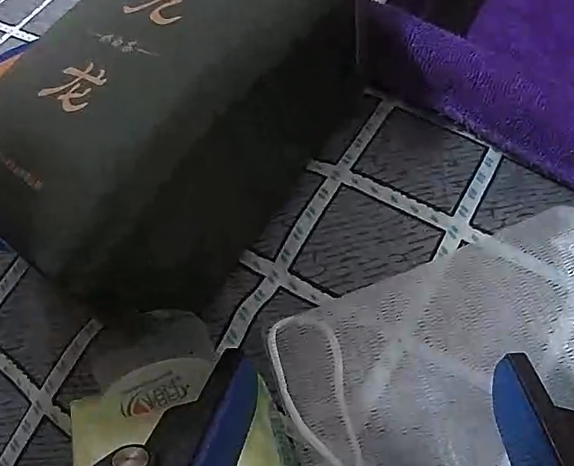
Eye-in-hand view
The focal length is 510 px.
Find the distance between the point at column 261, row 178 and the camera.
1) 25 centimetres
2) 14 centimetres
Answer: 2
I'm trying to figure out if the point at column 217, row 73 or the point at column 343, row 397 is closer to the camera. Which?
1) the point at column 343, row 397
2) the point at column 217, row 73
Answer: 2
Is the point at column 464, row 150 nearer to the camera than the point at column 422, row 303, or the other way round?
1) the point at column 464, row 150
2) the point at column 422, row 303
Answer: 2
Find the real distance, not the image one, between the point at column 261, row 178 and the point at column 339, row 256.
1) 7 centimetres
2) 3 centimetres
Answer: 2
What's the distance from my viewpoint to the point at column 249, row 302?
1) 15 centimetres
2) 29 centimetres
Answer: 1
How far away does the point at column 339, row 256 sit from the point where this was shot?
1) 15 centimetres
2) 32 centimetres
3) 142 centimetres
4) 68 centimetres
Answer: 1
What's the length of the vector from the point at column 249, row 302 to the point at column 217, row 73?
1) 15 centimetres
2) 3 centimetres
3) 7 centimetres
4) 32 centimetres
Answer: 3
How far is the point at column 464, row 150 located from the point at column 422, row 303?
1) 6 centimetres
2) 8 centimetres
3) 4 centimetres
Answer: 1
